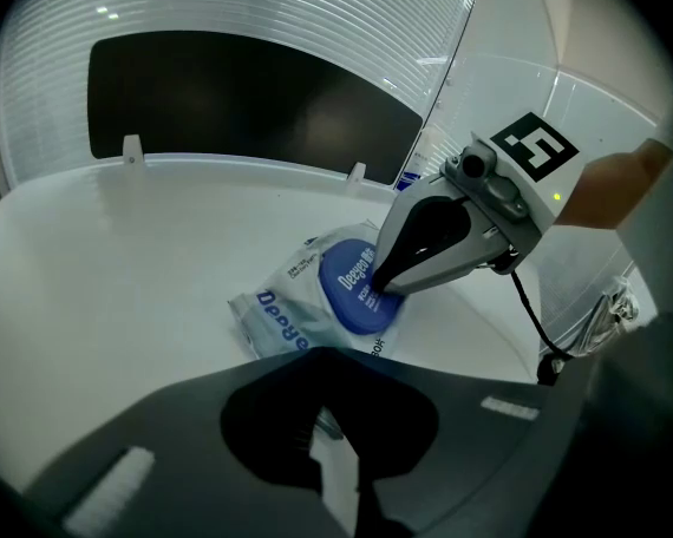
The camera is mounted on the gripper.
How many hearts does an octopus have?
Three hearts

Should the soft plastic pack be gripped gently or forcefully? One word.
Gently

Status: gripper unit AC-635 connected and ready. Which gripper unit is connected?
The connected gripper unit is AC-635.

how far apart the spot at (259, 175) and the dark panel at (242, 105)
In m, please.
0.140

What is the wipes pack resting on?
The wipes pack is resting on a white table.

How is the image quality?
Slightly soft, with fisheye distortion

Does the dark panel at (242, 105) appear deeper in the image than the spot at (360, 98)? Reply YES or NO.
NO

